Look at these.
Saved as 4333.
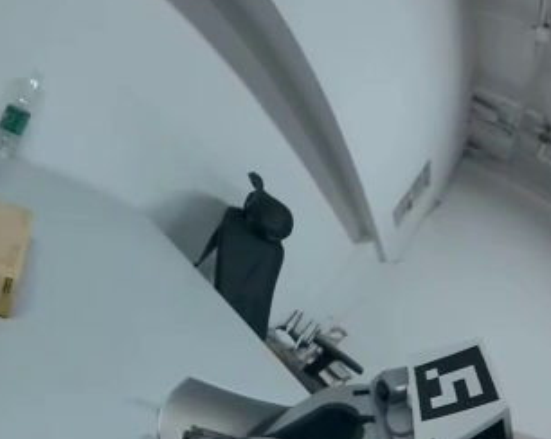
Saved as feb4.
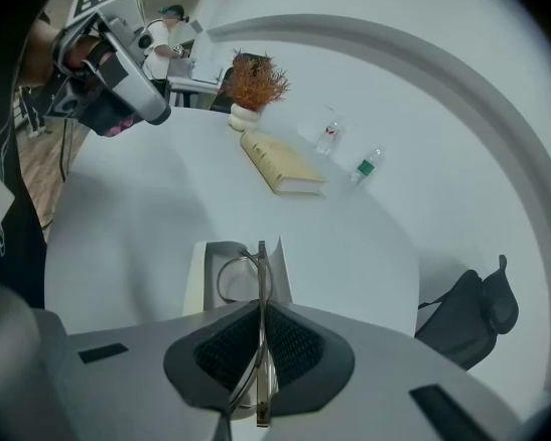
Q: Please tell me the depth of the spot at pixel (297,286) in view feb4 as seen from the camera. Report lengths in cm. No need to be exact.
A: 20
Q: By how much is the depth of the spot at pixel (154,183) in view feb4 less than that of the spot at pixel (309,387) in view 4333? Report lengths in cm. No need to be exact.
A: 32
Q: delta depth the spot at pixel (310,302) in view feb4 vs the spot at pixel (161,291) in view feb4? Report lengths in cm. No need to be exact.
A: 7
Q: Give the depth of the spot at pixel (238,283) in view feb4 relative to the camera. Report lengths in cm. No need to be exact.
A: 16
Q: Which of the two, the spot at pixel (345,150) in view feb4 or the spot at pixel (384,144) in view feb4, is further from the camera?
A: spot at pixel (345,150) in view feb4
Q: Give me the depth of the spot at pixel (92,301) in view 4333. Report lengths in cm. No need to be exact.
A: 26
